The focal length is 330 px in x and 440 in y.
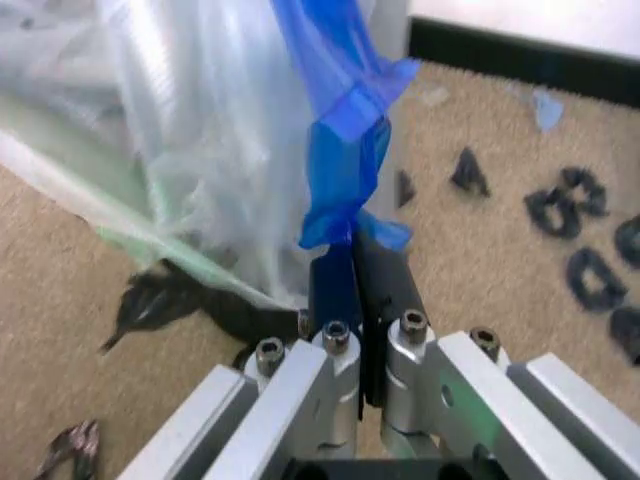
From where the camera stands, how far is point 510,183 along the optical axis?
16.20 inches

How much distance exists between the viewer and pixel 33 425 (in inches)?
12.53

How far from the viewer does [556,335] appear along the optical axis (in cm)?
33.4

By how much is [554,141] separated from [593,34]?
10.7cm

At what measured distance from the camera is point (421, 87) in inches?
19.04

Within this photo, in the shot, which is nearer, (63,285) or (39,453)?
(39,453)

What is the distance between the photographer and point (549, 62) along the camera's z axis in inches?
17.56

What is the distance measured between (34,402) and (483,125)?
590 mm

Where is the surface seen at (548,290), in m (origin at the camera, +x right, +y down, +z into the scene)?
(0.253, 0.040, 0.353)

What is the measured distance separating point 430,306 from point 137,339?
320 mm

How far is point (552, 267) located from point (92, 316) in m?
0.522

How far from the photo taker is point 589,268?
35.9 cm

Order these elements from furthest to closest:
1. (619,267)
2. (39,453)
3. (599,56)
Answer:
(599,56)
(619,267)
(39,453)

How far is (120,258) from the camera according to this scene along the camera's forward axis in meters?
0.392

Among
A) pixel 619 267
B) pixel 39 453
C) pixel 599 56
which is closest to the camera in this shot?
pixel 39 453

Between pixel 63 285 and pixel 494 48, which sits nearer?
pixel 63 285

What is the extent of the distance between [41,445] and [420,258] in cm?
41.5

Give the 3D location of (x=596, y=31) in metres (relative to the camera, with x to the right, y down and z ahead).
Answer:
(0.357, -0.203, 0.411)

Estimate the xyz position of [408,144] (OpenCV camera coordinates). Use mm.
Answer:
(124, -101, 445)

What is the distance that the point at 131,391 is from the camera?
0.328m

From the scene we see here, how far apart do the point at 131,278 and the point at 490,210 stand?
437mm

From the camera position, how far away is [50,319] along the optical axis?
0.363 metres

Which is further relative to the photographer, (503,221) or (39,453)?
(503,221)
